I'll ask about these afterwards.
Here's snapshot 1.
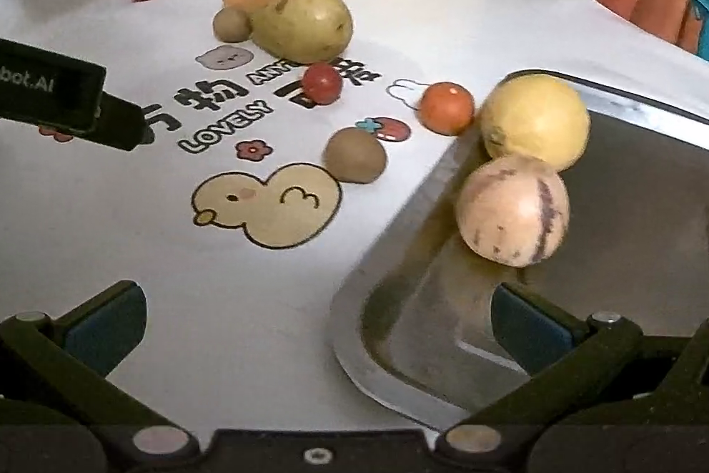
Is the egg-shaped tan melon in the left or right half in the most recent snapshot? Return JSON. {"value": "right"}
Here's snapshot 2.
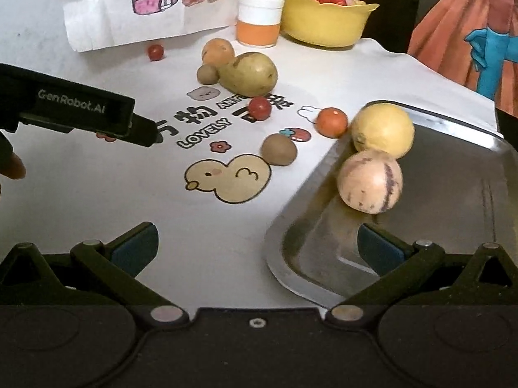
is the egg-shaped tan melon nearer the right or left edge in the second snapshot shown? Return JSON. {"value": "right"}
